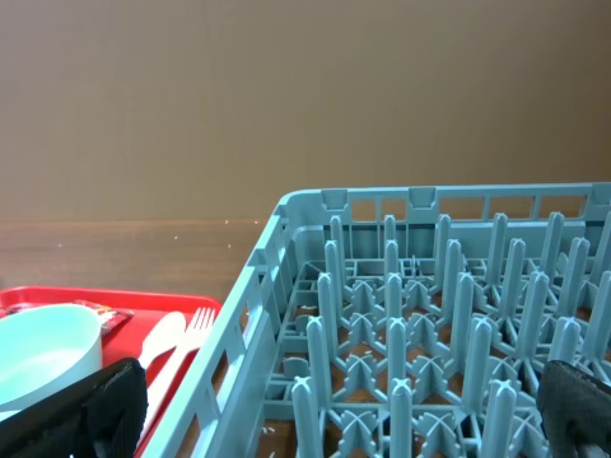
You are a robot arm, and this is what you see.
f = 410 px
Query: If a printed copy of the photo were rotated by 180 degrees once, where would the red tray located at (152, 304) be, right or left? Answer in JSON.
Result: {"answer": "right"}
Query: Suppose someone pokes the fork located at (158, 386) so it slides left in the picture; does it go toward the centre or away from the centre of the frame? Answer in JSON.
Result: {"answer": "away from the centre"}
